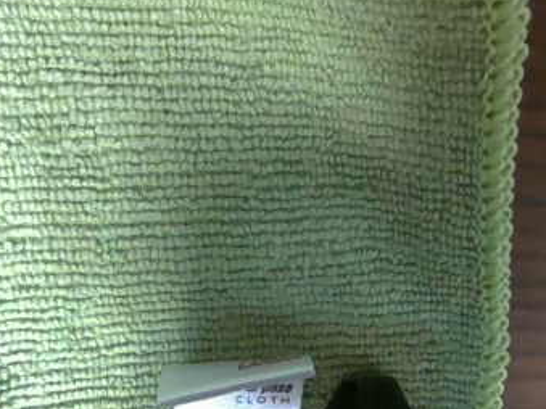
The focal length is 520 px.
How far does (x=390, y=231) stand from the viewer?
84mm

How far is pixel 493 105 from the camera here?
0.258 feet

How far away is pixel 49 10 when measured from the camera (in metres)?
0.079

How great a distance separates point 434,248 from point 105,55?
0.058m

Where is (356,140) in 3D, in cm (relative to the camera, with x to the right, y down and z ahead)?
(1.3, -1.0, 8.1)

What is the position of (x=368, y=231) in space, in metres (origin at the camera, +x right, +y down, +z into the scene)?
(0.016, 0.004, 0.084)

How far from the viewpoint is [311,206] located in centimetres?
8.3

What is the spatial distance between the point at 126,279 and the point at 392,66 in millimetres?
53

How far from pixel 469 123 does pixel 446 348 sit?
39 millimetres

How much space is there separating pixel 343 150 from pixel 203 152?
2.1 centimetres

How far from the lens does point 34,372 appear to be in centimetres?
9.0

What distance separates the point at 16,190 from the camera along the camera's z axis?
8.4 cm

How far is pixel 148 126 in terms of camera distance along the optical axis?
0.082 metres

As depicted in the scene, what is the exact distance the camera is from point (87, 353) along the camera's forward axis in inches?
3.52

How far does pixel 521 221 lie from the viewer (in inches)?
3.53

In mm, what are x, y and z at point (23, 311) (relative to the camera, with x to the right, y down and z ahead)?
(-38, 17, 88)
